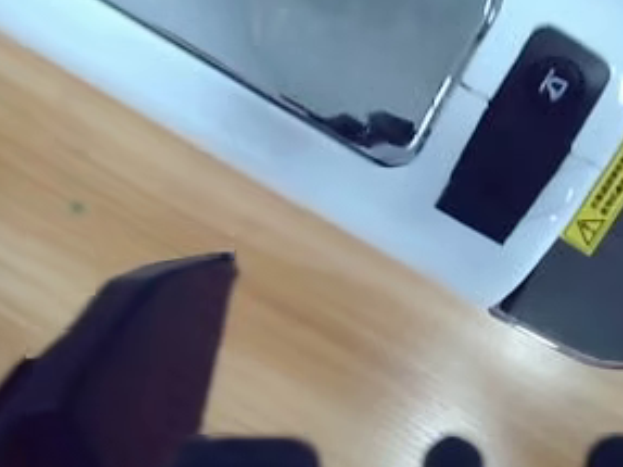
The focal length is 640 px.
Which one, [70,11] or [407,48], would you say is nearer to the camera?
[407,48]

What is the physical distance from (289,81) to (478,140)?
45mm

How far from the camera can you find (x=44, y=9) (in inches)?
6.97

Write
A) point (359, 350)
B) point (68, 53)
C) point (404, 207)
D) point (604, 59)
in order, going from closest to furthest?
point (604, 59)
point (404, 207)
point (68, 53)
point (359, 350)

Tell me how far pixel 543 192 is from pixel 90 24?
114 mm

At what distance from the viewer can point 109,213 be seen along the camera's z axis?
41.2cm

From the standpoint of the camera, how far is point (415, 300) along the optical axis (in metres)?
0.376

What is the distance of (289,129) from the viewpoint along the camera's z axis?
0.161 m

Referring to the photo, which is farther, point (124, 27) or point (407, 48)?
point (124, 27)

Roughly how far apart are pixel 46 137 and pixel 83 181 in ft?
0.100

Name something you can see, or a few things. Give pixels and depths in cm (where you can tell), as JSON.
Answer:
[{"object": "yellow warning sticker", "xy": [617, 183]}, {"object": "white coffee machine", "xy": [185, 44], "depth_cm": 16.2}]

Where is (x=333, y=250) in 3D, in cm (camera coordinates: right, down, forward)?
(1.3, 1.0, 38.4)

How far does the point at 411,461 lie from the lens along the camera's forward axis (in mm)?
392

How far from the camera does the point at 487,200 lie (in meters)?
0.148

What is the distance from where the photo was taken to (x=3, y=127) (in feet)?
1.373

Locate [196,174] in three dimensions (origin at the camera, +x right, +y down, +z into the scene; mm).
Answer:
(-63, -33, 397)

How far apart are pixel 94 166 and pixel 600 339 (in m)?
0.311

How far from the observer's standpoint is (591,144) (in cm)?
13.7
